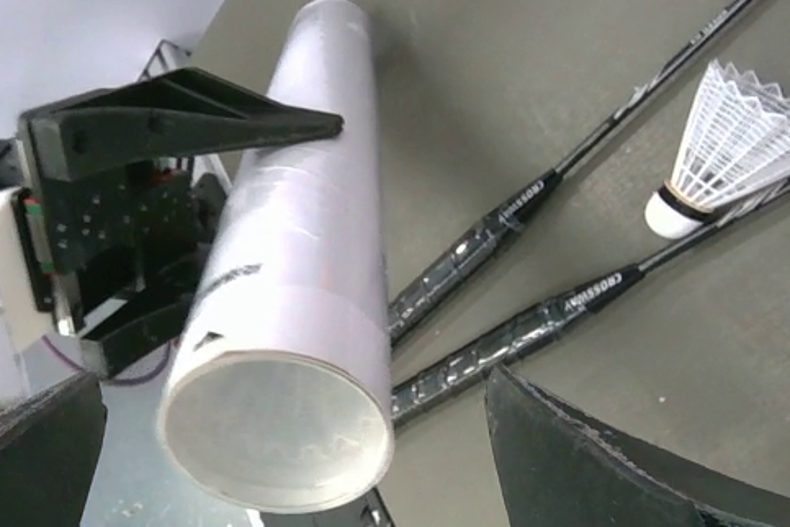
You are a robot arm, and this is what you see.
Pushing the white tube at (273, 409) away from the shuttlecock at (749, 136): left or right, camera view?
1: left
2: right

1: left

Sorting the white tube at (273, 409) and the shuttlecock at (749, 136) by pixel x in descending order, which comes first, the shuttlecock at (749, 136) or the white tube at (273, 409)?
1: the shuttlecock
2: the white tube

1: the shuttlecock

